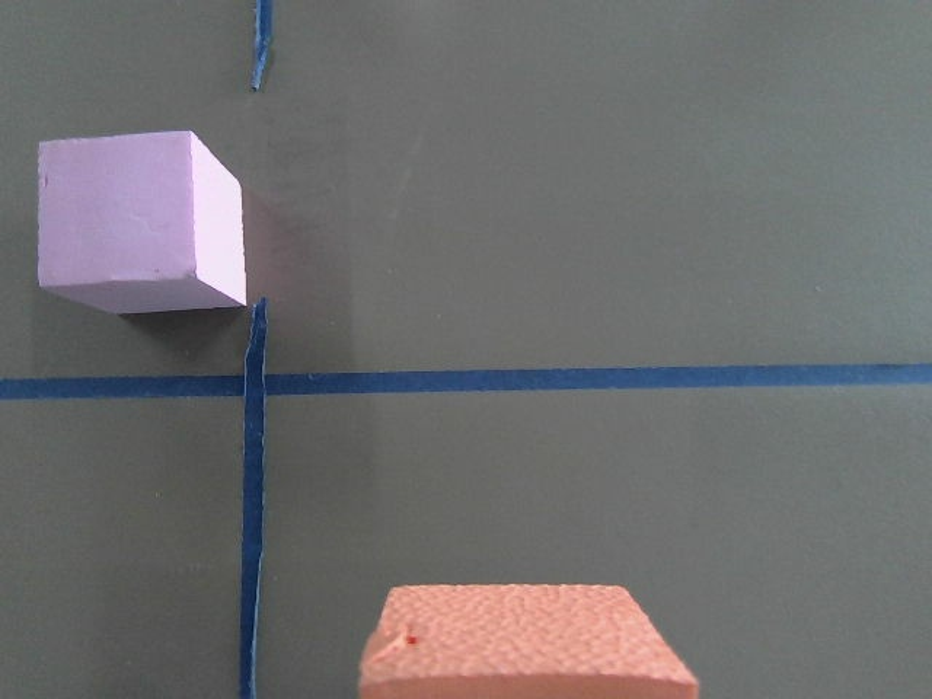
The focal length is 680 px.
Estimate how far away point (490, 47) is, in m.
0.320
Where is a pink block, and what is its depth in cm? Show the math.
Position in the image: (140, 210)
Edge pixels: (40, 227), (241, 217)
Span in pixels = sqrt((241 - 40)^2 + (227 - 217)^2) = 201 px
Physical span ≈ 7.6 cm
Distance = focal length * physical span / span in pixels = 680 * 7.6 / 201 = 25.7 cm
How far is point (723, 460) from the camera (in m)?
0.297
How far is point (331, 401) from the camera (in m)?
0.297
